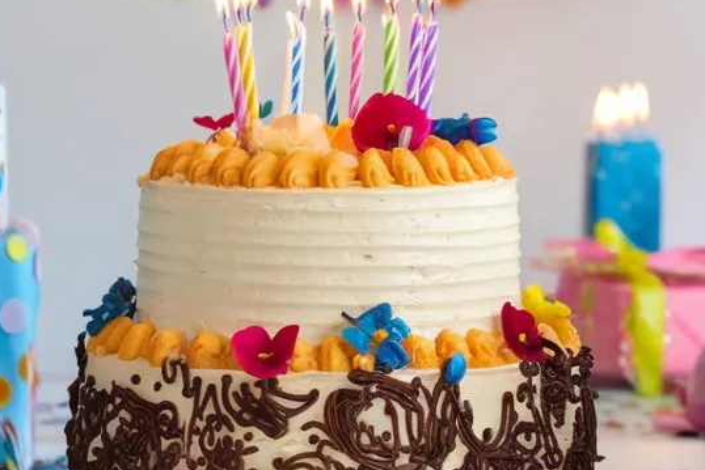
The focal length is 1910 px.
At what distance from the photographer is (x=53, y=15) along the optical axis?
4.63 m

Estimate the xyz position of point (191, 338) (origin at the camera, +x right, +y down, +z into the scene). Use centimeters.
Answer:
(-21, 14, 252)

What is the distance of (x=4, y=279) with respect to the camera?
10.6 feet

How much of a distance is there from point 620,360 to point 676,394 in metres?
0.15

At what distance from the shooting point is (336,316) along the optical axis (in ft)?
8.03

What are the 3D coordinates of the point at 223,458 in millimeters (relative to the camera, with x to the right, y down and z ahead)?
(-163, 282, 2417)

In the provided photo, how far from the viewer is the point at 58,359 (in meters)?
4.71

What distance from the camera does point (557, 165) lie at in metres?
4.73

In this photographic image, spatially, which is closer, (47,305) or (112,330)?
(112,330)

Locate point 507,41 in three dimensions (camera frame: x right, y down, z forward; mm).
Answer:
(384, -479, 4696)

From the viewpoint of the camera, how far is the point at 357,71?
8.82 feet

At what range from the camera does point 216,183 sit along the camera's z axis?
2.51 m

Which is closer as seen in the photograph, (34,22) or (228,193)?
(228,193)

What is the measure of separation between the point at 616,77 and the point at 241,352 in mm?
2504

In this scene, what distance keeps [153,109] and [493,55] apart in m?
0.85

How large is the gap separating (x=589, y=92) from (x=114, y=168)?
3.90 ft

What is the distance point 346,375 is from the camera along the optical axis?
2395 millimetres

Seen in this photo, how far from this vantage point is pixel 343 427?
239cm

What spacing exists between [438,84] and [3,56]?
3.52 ft

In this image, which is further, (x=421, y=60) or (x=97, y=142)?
(x=97, y=142)

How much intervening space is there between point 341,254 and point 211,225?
179mm
